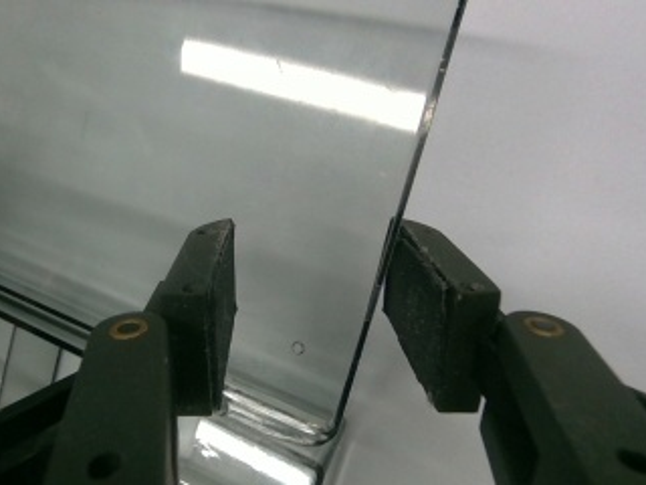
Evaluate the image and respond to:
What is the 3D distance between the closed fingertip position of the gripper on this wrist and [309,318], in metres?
0.041

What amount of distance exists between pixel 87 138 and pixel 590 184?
0.587 feet

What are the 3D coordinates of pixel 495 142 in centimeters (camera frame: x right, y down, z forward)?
(5.1, -3.0, 13.5)

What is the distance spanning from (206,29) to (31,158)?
96 mm

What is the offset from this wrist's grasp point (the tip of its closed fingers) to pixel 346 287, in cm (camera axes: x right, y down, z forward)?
(0.8, 0.9, 3.3)

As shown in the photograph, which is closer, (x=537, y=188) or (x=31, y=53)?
(x=537, y=188)

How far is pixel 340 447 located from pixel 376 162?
0.308ft

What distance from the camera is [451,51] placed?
0.456 ft

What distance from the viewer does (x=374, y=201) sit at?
0.144 m

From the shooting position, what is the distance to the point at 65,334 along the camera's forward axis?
10.7 cm

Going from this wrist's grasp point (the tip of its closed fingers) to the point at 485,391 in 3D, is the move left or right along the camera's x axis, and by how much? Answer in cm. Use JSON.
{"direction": "right", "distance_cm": 2.7}

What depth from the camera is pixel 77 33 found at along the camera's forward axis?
0.575 ft

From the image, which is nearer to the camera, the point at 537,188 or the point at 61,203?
the point at 537,188

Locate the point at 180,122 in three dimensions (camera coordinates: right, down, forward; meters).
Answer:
(-0.054, -0.046, 0.162)

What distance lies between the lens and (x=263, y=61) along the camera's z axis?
6.08 inches

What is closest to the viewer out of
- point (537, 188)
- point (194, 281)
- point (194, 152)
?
point (194, 281)

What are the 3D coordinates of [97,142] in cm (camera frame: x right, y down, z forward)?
(-9.2, -4.1, 17.1)

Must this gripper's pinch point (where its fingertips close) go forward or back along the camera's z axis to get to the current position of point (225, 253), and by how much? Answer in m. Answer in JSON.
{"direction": "back", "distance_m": 0.026}

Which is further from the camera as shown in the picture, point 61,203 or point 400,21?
point 61,203

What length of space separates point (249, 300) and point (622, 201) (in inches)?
4.56

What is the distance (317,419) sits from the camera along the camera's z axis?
14.6 cm

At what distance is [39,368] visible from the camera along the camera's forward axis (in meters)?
0.173

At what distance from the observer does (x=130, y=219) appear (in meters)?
0.167

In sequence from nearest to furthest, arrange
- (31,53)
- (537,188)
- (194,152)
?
(537,188)
(194,152)
(31,53)

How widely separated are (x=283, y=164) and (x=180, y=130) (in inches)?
1.74

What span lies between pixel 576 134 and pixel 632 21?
3.3 centimetres

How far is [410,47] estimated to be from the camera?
0.142 m
